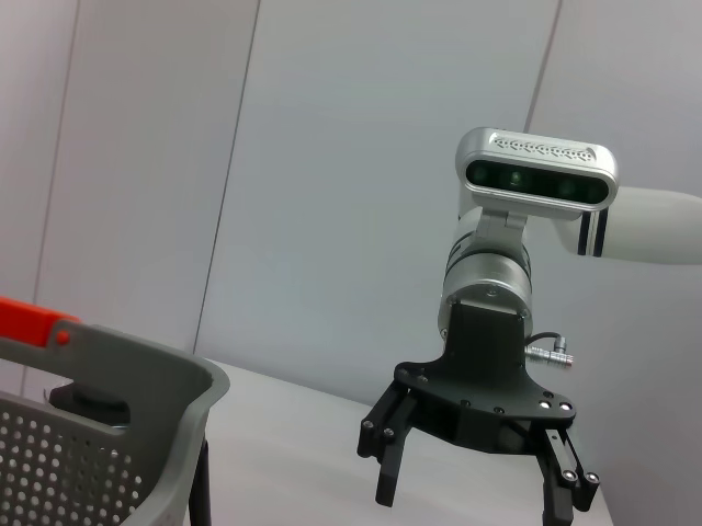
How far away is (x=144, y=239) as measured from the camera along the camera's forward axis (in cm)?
75.8

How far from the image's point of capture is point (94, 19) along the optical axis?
57.5 centimetres

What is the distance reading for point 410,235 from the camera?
0.890m

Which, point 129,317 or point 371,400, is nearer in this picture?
point 129,317

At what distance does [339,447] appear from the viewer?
76.3 cm

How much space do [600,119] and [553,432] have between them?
1.899ft

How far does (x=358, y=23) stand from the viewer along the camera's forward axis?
0.862m

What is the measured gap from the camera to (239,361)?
96.7 centimetres

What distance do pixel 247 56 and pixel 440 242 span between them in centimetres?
35.8

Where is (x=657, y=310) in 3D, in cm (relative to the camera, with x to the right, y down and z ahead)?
(38.2, 5.3, 82.2)

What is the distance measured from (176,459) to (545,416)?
18.6 cm

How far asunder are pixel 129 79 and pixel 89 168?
9.7 cm

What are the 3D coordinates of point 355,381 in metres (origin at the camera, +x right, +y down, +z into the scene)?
(0.017, 0.160, 0.931)

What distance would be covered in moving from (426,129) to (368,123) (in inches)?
3.02

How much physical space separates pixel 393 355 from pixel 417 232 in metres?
0.172

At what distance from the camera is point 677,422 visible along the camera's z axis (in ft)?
2.702

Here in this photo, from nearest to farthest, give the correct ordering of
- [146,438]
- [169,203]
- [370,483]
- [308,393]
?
[146,438] < [370,483] < [169,203] < [308,393]

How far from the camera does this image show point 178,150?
2.550 ft

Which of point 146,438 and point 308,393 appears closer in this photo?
point 146,438

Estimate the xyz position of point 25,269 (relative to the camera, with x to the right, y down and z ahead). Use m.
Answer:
(-0.271, 0.002, 0.576)

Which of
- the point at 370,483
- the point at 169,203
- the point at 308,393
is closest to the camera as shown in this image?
the point at 370,483

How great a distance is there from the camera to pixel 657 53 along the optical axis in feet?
2.613
